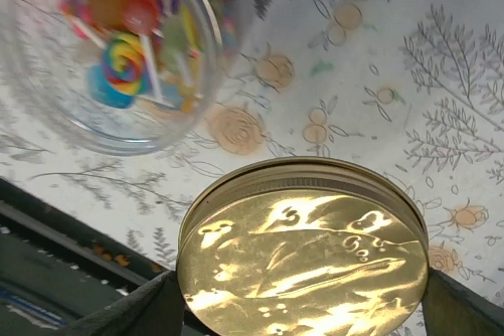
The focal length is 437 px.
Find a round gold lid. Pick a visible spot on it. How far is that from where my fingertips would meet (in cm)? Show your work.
Where the fingertips would meet: pixel (302, 278), depth ≈ 14.9 cm
Round gold lid: pixel (304, 255), depth ≈ 13.1 cm
Forward = object depth − fingertip depth = 13.1 − 14.9 = -1.8 cm
Right of the fingertips ≈ 0.1 cm
Down from the fingertips ≈ -0.9 cm
Straight-line distance = √(forward² + right² + down²) = √((-1.8)² + 0.1² + (-0.9)²) = 2.0 cm
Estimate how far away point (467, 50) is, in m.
0.208
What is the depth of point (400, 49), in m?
0.211
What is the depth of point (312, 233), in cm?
12.7
